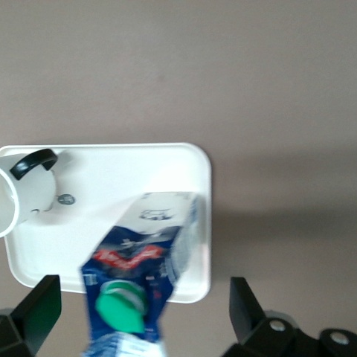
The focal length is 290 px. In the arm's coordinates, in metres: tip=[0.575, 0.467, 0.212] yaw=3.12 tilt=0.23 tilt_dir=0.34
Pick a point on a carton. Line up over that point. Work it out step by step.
Carton: at (138, 275)
Going straight down, the gripper lands at: (185, 210)
Gap right in the picture: about -0.016 m
Gap up in the picture: about -0.012 m
Picture right, in the arm's axes = (cos(yaw), sin(yaw)) = (cos(3.12), sin(3.12)) = (-1.000, 0.022)
Picture up, in the arm's axes = (-sin(yaw), cos(yaw)) = (-0.022, -1.000)
Move = gap right * picture right + gap up * picture up = -0.016 * (-1.000, 0.022) + (-0.012) * (-0.022, -1.000) = (0.016, 0.012) m
Target = tip + move = (0.575, 0.467) + (0.016, 0.012) = (0.591, 0.479) m
Distance to move = sqrt(0.016^2 + 0.012^2) = 0.02000 m
Lined up before the move (within 0.02 m)? 0.02000 >= 0.02, so no
